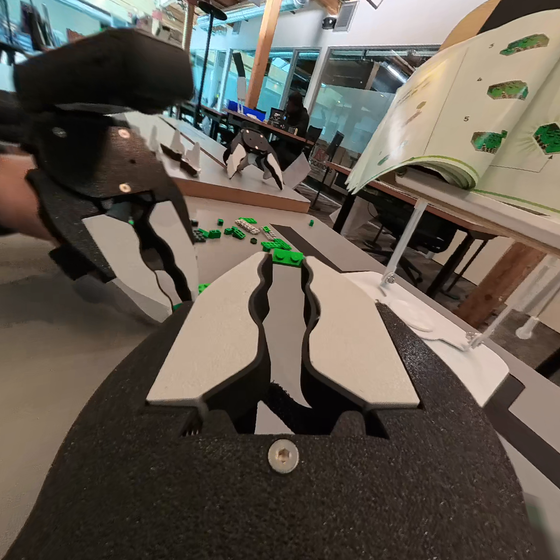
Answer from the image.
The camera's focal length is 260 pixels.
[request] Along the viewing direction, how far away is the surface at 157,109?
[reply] Approximately 0.151m.
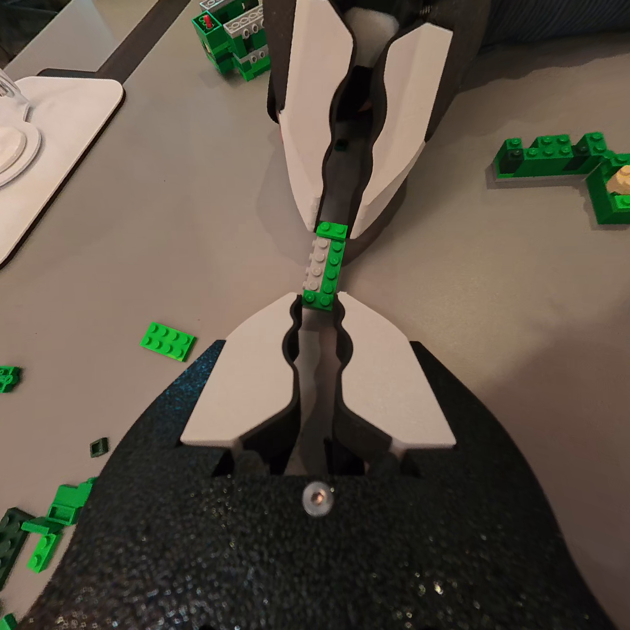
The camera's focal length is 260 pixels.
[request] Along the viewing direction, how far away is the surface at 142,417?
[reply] Approximately 0.068m.
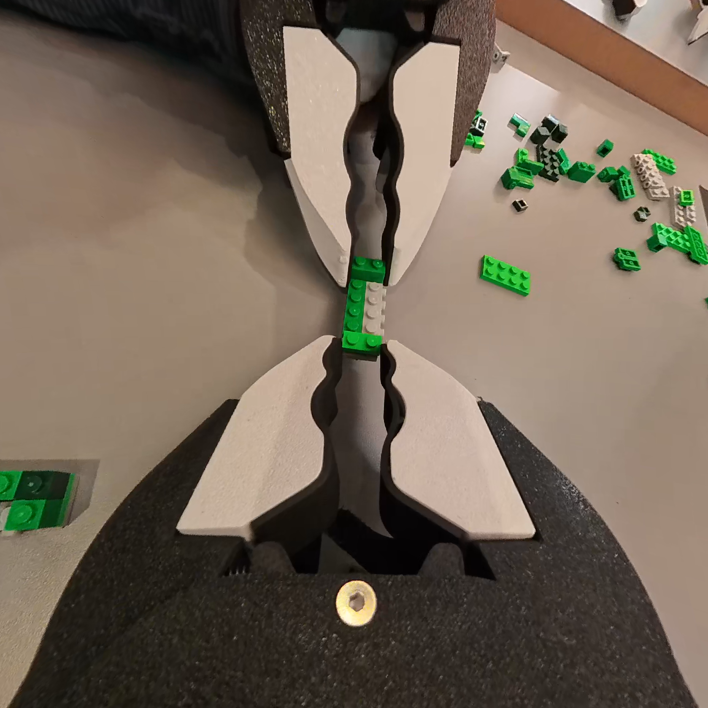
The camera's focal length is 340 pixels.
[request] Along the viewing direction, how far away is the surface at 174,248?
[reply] Approximately 0.158m.
